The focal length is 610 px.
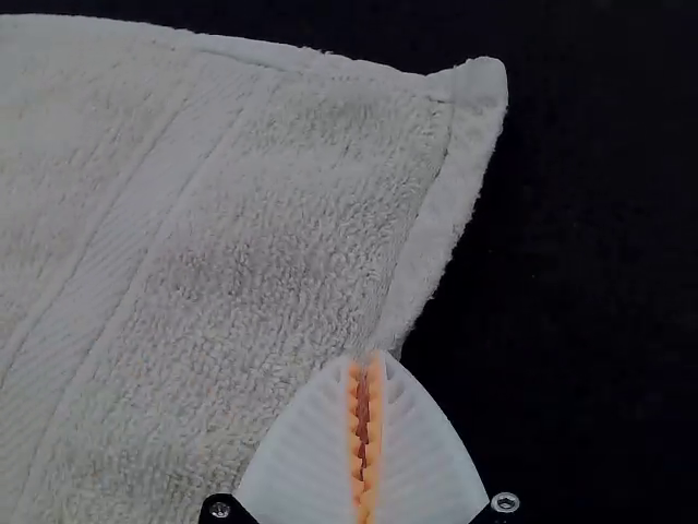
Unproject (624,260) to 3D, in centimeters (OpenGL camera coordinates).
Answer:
(6.8, 0.4, -14.0)

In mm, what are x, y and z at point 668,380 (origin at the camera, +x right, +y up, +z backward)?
(75, -25, -124)

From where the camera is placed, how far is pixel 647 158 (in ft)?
0.503

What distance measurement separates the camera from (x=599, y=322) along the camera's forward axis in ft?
0.438

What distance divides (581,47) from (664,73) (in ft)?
0.103

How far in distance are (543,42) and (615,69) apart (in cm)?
2.6

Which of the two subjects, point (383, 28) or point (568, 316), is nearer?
point (568, 316)

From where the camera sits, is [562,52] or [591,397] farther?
[562,52]

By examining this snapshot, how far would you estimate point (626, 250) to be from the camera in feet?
0.463

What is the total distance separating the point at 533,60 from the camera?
17.4cm

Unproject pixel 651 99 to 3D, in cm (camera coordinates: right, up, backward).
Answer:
(9.5, 5.6, -16.4)

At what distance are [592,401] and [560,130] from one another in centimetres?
7.9

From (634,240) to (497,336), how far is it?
0.047 m

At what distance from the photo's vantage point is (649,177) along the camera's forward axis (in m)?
0.150

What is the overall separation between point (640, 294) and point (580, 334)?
2.1 cm

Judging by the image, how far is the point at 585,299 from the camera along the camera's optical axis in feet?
0.448

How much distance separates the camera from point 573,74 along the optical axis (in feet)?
0.558

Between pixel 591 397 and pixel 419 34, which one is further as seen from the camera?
pixel 419 34

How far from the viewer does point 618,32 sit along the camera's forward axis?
0.588 feet

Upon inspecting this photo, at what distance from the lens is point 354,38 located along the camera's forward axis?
184 mm
